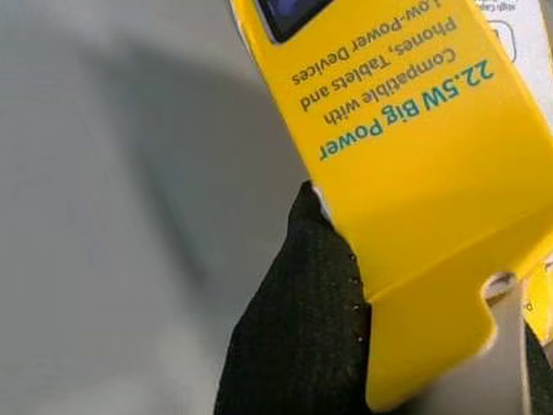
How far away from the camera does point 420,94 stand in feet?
0.244

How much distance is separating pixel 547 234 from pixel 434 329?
0.018 metres

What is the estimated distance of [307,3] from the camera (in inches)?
3.27

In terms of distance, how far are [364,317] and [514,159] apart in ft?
0.095

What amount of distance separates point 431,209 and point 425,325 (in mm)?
16

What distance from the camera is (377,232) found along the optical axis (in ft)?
0.239

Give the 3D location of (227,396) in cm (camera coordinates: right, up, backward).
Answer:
(-0.5, -2.2, -6.5)

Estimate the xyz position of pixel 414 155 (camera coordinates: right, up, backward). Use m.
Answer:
(0.020, 0.007, -0.073)

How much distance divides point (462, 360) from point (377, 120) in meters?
0.035

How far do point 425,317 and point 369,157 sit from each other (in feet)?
0.079

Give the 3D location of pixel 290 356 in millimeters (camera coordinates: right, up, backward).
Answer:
(2, -17, -62)

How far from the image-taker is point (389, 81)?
3.00 inches

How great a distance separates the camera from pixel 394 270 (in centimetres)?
7.1

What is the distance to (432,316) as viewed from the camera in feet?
0.210

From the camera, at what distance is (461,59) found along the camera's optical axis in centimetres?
7.3

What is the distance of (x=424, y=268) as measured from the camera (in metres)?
0.070

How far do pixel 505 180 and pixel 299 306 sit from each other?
0.104 feet

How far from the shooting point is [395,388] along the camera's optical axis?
6.2cm
